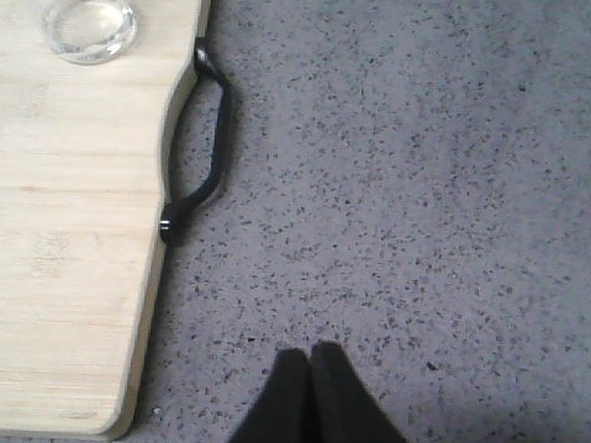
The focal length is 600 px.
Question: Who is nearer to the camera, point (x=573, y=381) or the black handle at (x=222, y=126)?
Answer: point (x=573, y=381)

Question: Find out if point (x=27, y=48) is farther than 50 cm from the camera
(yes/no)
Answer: no

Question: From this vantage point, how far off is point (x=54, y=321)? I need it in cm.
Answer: 23.5 cm

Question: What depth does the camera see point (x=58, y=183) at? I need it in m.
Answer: 0.268 m

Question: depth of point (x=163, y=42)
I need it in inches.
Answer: 12.0 in

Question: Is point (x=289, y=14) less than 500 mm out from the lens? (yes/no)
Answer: yes

